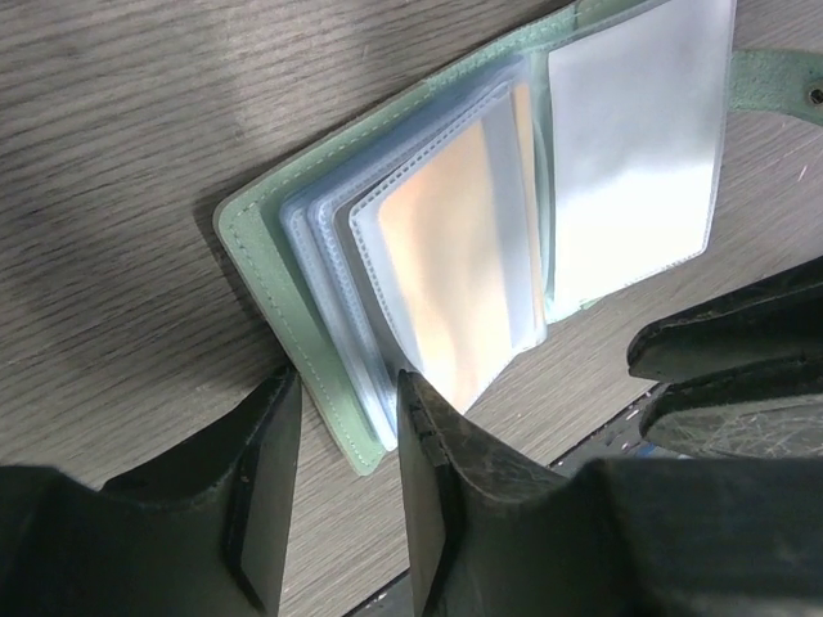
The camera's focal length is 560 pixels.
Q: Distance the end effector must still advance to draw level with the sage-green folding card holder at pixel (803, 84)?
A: approximately 8.0 centimetres
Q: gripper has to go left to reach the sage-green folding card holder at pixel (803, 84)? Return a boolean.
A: false
